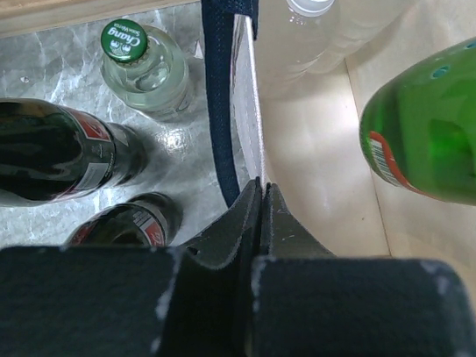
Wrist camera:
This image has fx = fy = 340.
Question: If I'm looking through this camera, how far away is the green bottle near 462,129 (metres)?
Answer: 0.109

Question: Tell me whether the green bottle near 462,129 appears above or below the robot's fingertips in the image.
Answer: above

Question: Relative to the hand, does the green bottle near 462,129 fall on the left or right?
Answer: right

